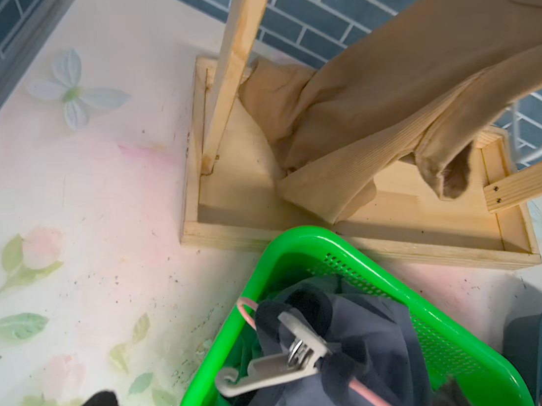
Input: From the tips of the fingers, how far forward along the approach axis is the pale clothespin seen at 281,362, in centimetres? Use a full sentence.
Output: For the fingertips to be even with the pale clothespin seen at 281,362, the arm must advance 7.4 centimetres.
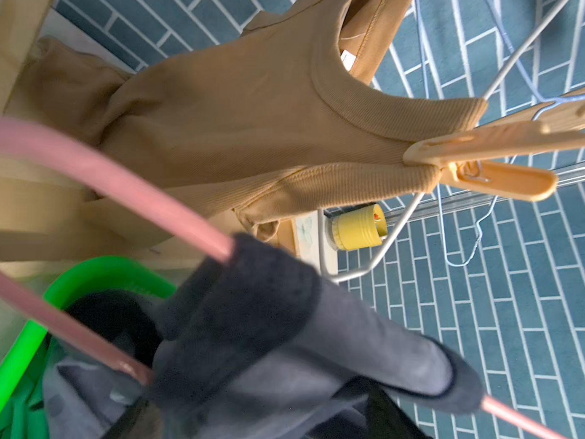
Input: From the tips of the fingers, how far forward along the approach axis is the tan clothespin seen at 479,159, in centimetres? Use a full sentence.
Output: For the fingertips to be even with the tan clothespin seen at 479,159, the arm must advance 5.3 centimetres.
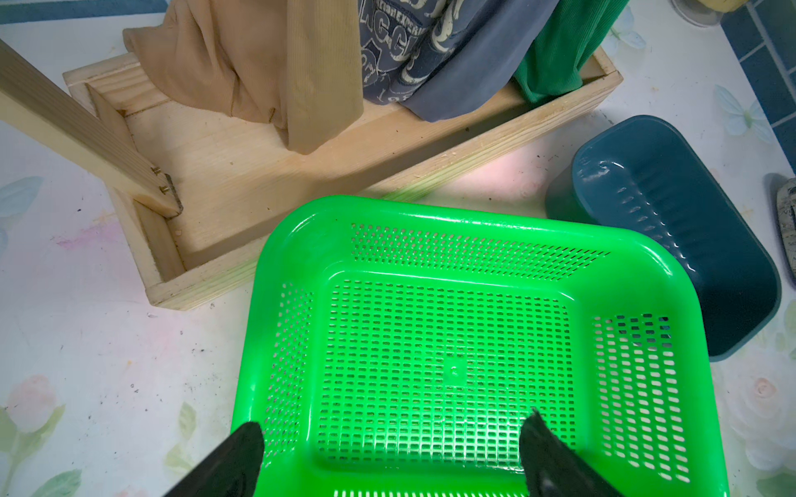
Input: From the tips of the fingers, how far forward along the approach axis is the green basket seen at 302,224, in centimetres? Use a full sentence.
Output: For the fingertips to be even with the green basket seen at 302,224, the arm must advance 14.7 centimetres.
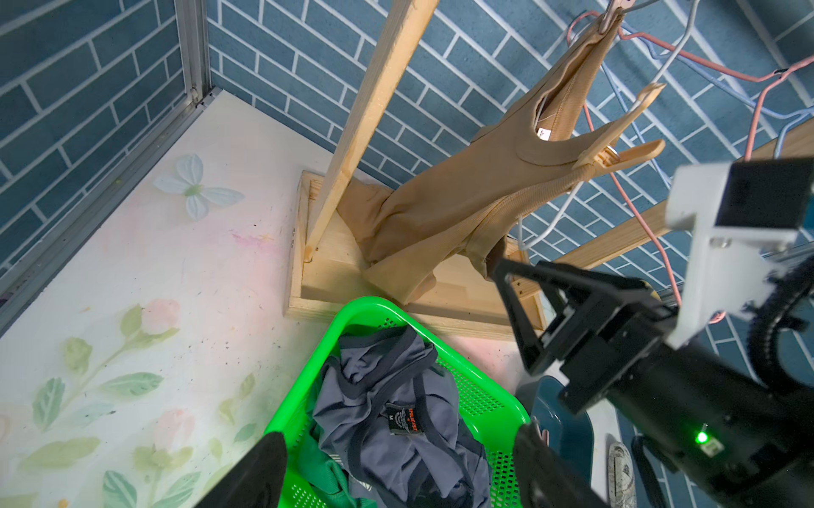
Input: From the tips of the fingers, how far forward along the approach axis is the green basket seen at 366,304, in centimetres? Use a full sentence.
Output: For the fingertips to be even with the green basket seen at 366,304, the arm must advance 27.7 centimetres.
